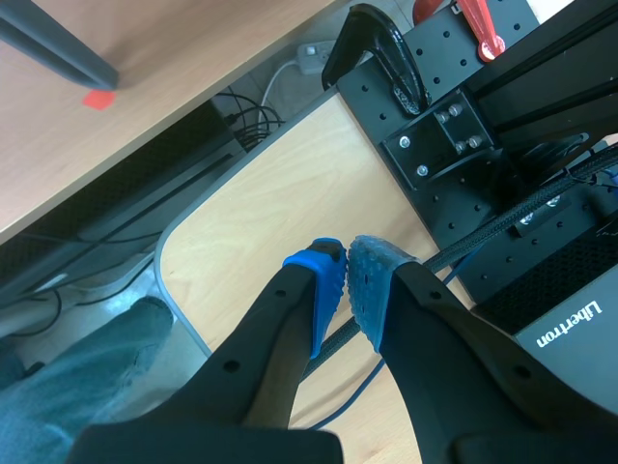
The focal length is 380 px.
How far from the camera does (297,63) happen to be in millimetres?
1032

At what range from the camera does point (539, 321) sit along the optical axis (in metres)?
0.299

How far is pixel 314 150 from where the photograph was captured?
35.0 cm

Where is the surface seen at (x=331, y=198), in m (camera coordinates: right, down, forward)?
(0.018, -0.038, 0.356)

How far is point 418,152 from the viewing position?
34.2 cm

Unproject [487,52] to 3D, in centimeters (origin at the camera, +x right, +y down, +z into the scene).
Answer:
(15.8, -16.9, 33.9)

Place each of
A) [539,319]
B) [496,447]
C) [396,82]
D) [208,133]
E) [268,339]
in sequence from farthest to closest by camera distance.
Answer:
[208,133] > [396,82] > [539,319] > [268,339] > [496,447]

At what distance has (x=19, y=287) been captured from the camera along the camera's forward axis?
54.3cm

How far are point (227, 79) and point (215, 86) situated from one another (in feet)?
0.042

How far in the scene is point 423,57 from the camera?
1.121 feet

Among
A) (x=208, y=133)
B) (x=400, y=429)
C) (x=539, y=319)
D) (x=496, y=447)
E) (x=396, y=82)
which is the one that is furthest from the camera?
(x=208, y=133)

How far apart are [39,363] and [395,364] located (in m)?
1.230

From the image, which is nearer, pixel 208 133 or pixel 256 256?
pixel 256 256

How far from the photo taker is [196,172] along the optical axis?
560mm

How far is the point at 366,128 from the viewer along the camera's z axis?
347 mm

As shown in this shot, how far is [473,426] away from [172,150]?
1.651 feet

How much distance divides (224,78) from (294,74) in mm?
752

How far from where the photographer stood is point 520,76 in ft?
0.763

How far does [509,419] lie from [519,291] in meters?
0.331

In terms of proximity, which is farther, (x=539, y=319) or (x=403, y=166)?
(x=403, y=166)

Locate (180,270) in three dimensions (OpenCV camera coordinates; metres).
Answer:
(-0.122, 0.028, 0.351)

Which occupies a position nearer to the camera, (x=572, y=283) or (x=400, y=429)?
(x=572, y=283)

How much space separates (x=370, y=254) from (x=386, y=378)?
0.991 feet
